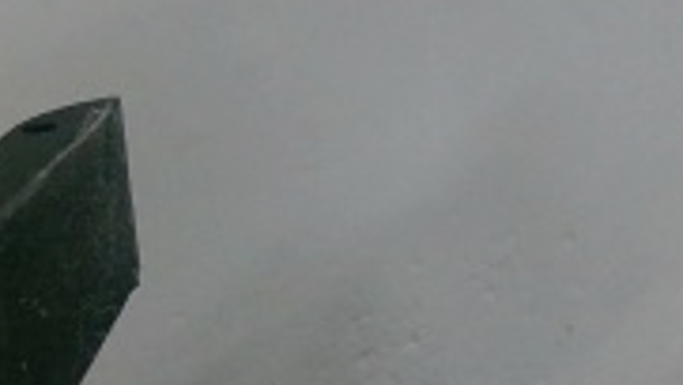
Operator: Say the depth of the point at (666, 88).
A) 172 mm
B) 114 mm
Robot: A
Operator: I'd like the distance from the camera to the point at (507, 130).
A) 165 mm
B) 109 mm
C) 251 mm
Robot: A
Operator: depth from camera for the point at (416, 334)
A) 215 mm
B) 98 mm
C) 145 mm
Robot: C
Operator: How far does the point at (239, 201) lie from the point of view of this shot?
A) 155 mm
B) 81 mm
C) 43 mm
D) 22 mm
Robot: A
Operator: Give the depth of the point at (198, 239) relative to the camera.
A) 151 mm
B) 755 mm
C) 442 mm
D) 259 mm
Robot: A
Operator: How far away does the point at (352, 326) sit from the point where this was shot?
A) 145 mm
B) 610 mm
C) 298 mm
Robot: A
